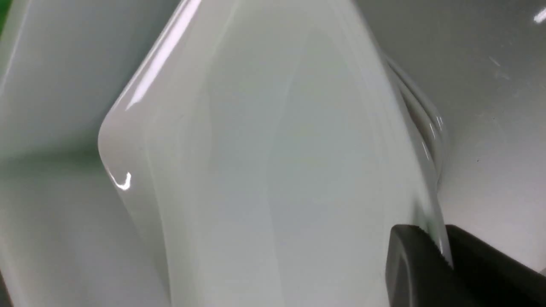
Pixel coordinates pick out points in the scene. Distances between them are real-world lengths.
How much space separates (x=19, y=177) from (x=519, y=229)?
1.214 ft

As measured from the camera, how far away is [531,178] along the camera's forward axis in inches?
8.02

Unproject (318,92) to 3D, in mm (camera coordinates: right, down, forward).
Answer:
(26, -40, 231)

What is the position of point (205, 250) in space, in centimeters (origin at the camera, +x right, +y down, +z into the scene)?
(-5.3, 7.1, 29.7)

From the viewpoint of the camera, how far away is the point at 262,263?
264 mm

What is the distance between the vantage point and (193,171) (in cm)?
29.9

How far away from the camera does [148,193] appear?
339 millimetres

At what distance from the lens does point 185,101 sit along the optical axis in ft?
0.97

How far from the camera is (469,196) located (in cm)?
22.1

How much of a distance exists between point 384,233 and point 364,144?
49mm

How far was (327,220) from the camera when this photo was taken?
0.23m

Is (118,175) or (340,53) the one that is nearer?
(340,53)

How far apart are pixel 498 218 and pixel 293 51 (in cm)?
15.2

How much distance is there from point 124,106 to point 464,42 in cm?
25.9

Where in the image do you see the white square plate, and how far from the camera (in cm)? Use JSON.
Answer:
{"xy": [277, 162], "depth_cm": 25.4}

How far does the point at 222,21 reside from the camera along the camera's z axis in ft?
0.86

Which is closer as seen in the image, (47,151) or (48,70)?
(48,70)
